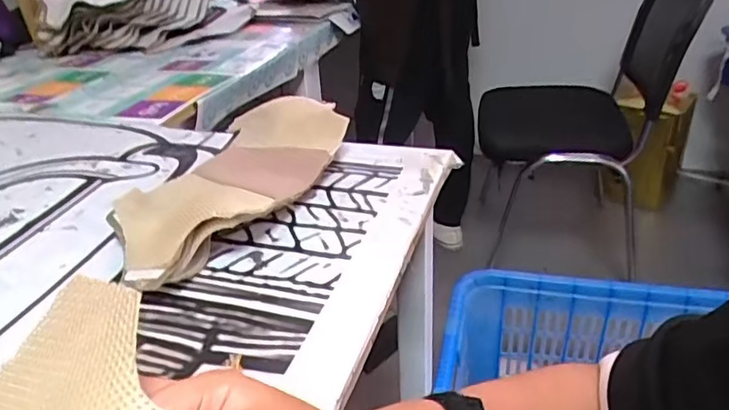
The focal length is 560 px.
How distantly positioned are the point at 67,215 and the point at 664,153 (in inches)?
79.52

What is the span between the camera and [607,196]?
2228mm

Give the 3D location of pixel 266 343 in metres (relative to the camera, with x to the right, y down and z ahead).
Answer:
(-0.068, 0.097, 0.389)

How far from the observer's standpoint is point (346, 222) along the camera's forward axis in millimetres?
528

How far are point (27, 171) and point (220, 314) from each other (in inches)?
16.65

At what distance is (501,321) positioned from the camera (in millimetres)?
1102

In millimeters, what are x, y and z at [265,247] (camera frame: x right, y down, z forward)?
(-88, 38, 499)

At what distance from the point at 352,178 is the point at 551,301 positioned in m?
0.636

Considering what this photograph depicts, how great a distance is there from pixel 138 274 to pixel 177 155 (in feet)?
0.982

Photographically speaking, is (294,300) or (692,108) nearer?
(294,300)

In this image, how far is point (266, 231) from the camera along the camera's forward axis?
0.519 m

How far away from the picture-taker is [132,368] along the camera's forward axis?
0.759 feet

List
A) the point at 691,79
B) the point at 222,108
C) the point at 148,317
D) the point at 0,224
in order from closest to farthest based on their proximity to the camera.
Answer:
the point at 148,317, the point at 0,224, the point at 222,108, the point at 691,79

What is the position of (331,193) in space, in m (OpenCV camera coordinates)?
(-0.034, -0.011, 0.576)

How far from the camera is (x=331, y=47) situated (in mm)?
1559

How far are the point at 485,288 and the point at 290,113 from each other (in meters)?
0.585

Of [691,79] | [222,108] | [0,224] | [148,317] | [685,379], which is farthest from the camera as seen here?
[691,79]

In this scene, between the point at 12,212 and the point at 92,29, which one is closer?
the point at 12,212

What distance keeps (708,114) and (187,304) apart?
8.434 feet

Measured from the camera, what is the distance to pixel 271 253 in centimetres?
48.6

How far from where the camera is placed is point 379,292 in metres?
0.443

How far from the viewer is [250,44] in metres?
1.255
